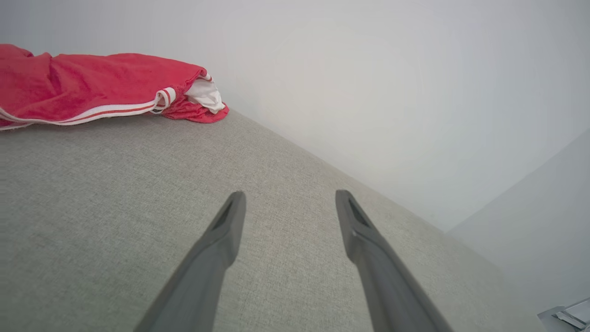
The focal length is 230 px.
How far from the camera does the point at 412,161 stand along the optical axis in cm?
63.0

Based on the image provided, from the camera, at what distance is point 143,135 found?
26.6cm

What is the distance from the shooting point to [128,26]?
49.3 cm

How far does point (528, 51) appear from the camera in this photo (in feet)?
1.513

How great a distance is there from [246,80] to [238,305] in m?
0.481

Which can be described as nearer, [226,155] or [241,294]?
[241,294]

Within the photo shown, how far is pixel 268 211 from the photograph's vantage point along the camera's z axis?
0.258 metres

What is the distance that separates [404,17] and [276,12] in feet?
0.858

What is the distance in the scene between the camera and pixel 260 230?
0.770 feet

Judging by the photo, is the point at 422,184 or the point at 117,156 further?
the point at 422,184

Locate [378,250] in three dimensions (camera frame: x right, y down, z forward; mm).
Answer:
(25, 27, 67)

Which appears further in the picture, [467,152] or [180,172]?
[467,152]

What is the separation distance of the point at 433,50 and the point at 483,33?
0.334 feet

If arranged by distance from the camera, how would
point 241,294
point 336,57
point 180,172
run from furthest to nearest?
point 336,57, point 180,172, point 241,294

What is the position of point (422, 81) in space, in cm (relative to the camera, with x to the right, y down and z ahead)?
(29.9, -17.9, 51.4)

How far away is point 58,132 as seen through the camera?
22.3 centimetres

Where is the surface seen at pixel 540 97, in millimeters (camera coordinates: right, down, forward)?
(596, -149, 508)

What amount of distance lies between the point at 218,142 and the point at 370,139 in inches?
16.77

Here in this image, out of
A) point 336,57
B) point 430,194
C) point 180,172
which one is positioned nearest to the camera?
point 180,172

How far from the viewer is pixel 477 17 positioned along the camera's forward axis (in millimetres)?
436

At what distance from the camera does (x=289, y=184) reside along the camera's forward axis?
1.012ft

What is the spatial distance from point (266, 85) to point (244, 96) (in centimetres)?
6.1

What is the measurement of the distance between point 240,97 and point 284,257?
17.47 inches
